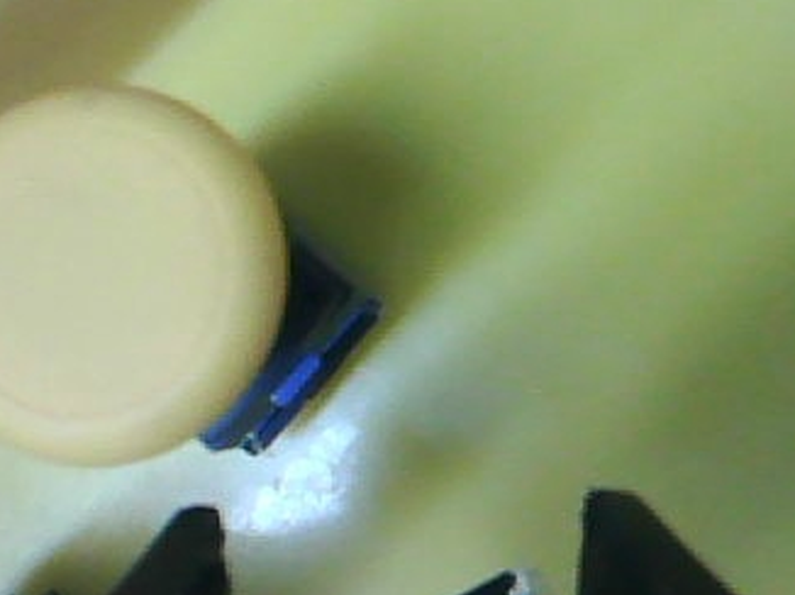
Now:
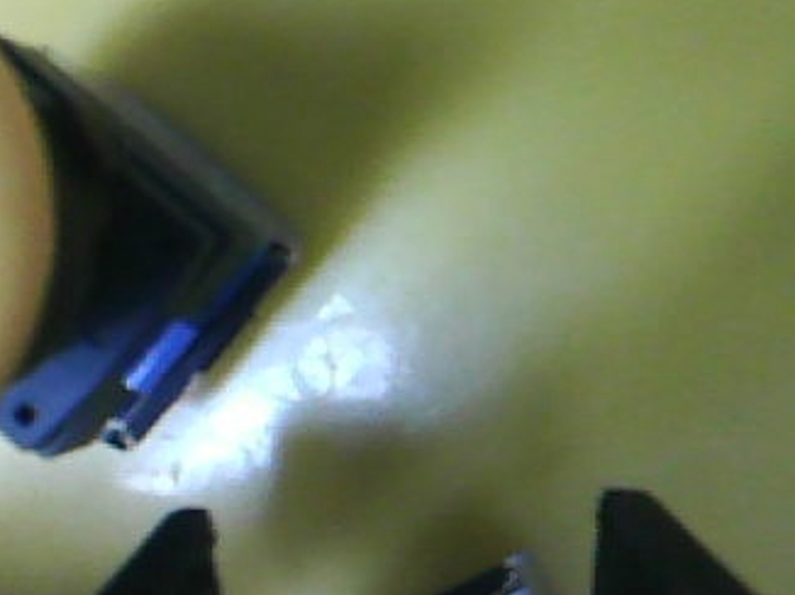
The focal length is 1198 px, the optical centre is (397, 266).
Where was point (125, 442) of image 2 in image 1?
[255, 449]
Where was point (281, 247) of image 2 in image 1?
[375, 303]
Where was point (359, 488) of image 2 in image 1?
[421, 499]
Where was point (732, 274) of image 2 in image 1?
[712, 340]
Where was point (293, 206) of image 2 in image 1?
[377, 278]
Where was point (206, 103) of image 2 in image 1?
[313, 198]
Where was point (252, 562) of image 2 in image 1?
[335, 554]
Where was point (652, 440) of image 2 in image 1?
[649, 467]
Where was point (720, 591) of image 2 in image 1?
on the gripper
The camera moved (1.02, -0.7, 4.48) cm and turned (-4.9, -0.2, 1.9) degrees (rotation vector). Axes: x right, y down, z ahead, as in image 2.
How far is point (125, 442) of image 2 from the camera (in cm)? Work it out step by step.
Match in image 1: (255, 449)
Lens distortion: small
With the camera's turn undone = (255, 449) rotated by (4.9, 0.2, -1.9) degrees = (265, 350)
Parallax in x = 265 - 125 = 140 px
Pixels from centre = 265 - 397 = -132 px
Depth = (focal length × move right - pixels from centre × move ahead) / parallax = (1198 × 1.02 - (-132) × 4.48) / 140 = (1221.96 - (-591.36)) / 140 = 1813.32 / 140 = 13.0 cm
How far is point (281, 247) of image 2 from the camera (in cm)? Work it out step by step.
Match in image 1: (375, 303)
Lens distortion: small
With the camera's turn undone = (375, 303) rotated by (4.9, 0.2, -1.9) degrees = (379, 201)
Parallax in x = 379 - 281 = 98 px
Pixels from centre = 379 - 397 = -18 px
Depth = (focal length × move right - pixels from centre × move ahead) / parallax = (1198 × 1.02 - (-18) × 4.48) / 98 = (1221.96 - (-80.64)) / 98 = 1302.6 / 98 = 13.3 cm
